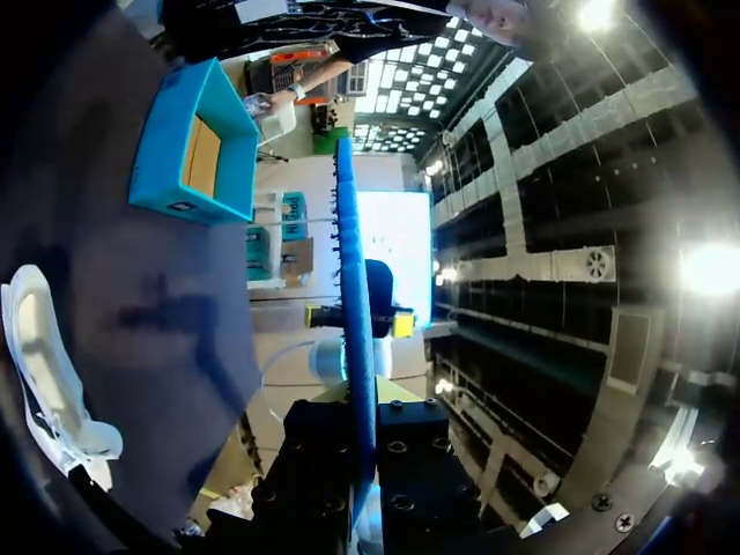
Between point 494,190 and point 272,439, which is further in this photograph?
point 494,190

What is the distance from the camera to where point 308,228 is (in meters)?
2.042

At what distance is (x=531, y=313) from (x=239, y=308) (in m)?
5.130

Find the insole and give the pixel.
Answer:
(352,324)

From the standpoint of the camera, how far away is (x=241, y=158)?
1.983 feet

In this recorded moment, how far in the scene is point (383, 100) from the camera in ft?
18.404

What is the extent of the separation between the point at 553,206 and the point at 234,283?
16.209ft

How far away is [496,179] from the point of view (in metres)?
4.692

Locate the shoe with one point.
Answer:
[41,346]

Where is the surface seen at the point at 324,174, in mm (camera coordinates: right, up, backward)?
(-468, 1173, -2413)

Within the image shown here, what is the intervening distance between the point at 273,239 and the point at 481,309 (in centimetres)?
544.2

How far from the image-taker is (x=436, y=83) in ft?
15.974

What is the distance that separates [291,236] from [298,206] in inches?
10.17

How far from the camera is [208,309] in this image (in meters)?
0.595

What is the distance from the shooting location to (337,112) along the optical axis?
5966mm

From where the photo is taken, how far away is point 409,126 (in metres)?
6.423

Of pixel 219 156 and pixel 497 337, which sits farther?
pixel 497 337

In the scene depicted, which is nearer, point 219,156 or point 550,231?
point 219,156

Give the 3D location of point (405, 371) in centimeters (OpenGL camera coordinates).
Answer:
(34.7, -82.4, -215.8)
